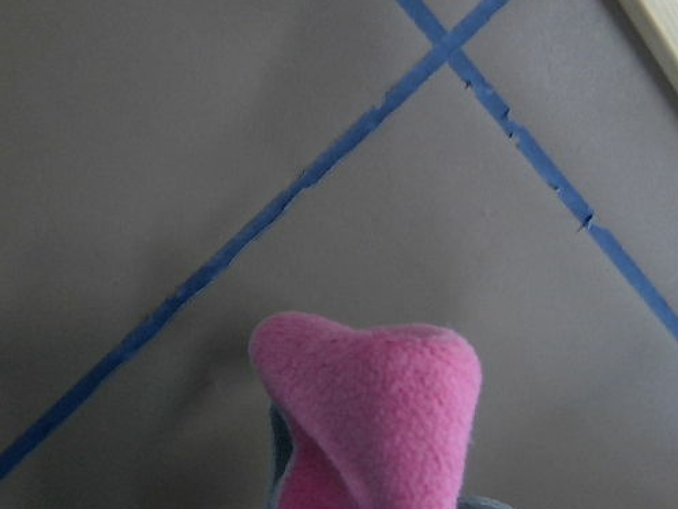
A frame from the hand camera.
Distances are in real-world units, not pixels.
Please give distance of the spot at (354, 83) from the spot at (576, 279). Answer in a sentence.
The spot at (576, 279) lies at a distance from the spot at (354, 83) of about 16.8 centimetres.
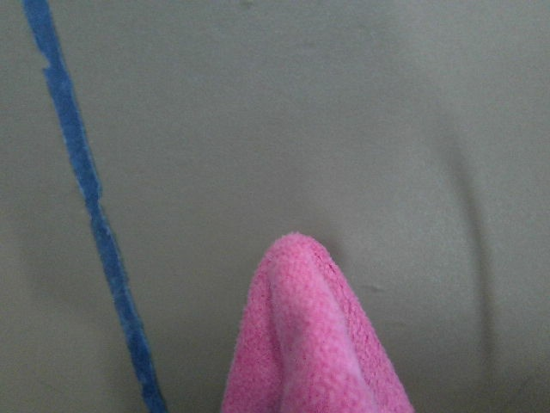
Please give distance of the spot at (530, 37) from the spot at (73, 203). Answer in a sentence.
The spot at (73, 203) lies at a distance from the spot at (530, 37) of about 19.2 centimetres.
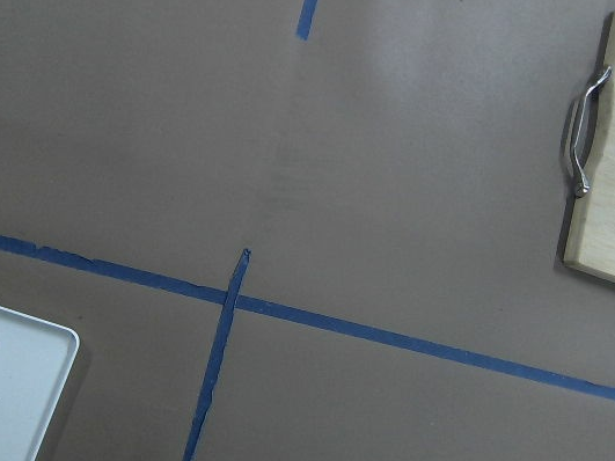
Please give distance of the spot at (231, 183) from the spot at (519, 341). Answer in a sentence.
The spot at (519, 341) lies at a distance from the spot at (231, 183) of about 25.7 centimetres.
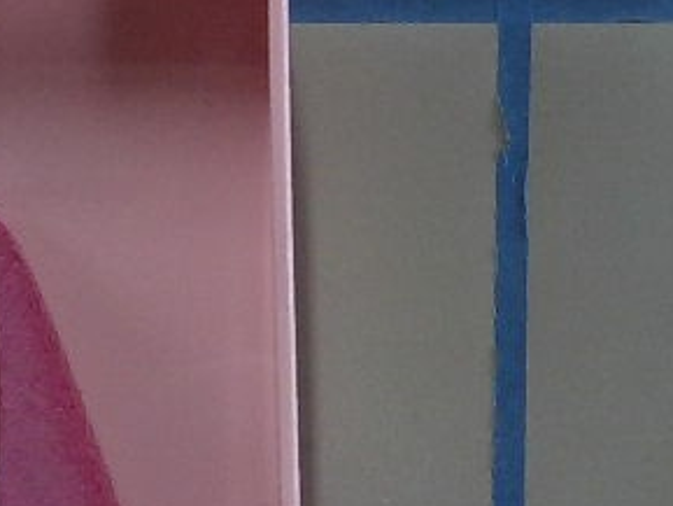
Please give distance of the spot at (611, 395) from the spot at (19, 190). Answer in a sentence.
The spot at (19, 190) lies at a distance from the spot at (611, 395) of about 20.1 centimetres.
